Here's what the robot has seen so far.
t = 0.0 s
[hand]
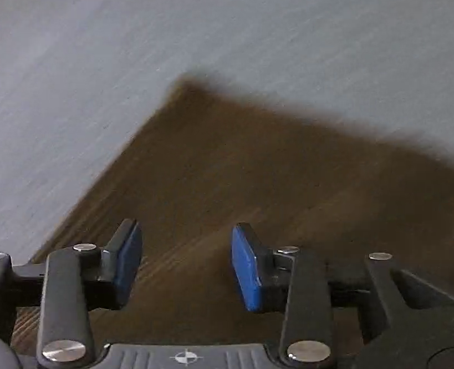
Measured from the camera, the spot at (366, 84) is 26.9 cm away.
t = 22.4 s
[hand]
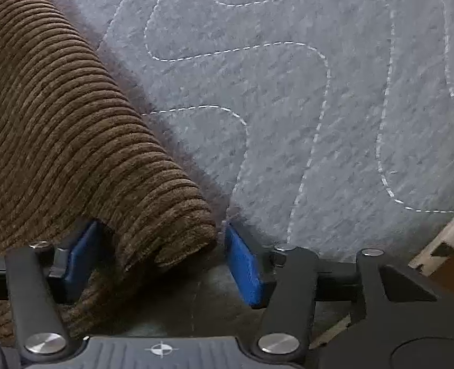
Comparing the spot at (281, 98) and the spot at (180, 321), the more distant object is the spot at (281, 98).
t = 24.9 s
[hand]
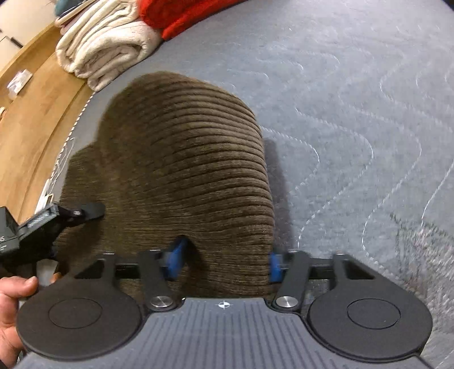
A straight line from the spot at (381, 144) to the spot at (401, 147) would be 2.4 cm long.
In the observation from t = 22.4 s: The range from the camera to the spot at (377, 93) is 18.7 cm.
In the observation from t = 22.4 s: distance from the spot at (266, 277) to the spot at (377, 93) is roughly 13.2 cm
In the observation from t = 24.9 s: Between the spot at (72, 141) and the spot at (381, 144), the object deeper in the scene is the spot at (72, 141).
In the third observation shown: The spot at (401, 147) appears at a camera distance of 16.0 cm.
